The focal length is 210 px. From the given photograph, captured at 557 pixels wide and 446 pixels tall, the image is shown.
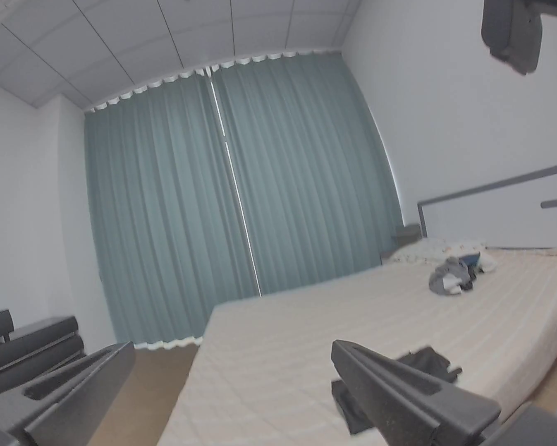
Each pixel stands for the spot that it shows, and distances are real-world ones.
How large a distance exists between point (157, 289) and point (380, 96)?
3052mm

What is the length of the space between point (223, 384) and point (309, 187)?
1877 millimetres

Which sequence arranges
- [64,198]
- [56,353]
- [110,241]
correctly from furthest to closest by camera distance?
[110,241] > [64,198] > [56,353]

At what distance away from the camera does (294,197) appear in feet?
6.959

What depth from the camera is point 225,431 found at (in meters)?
0.356

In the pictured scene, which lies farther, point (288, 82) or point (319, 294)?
point (288, 82)

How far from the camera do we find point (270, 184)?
209.7 centimetres

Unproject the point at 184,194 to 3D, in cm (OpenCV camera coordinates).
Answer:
(-90.4, -29.4, 195.9)

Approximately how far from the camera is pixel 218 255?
195.7cm

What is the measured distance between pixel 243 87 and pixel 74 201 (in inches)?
85.24

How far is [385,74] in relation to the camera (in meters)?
1.889

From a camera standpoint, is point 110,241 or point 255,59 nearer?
point 110,241

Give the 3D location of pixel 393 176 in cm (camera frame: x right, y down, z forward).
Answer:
(127.8, -51.0, 228.9)

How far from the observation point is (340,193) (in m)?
2.195

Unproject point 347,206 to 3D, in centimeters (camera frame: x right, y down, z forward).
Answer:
(70.6, -16.9, 219.6)

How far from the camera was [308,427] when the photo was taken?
36.4 centimetres

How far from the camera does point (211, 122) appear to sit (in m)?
2.060

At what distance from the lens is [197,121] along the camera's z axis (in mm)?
2042

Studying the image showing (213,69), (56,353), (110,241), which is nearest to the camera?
(56,353)

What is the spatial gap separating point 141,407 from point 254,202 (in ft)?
6.130

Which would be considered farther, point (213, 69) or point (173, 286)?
point (213, 69)

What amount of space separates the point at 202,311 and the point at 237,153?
1601mm

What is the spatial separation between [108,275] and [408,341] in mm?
2473
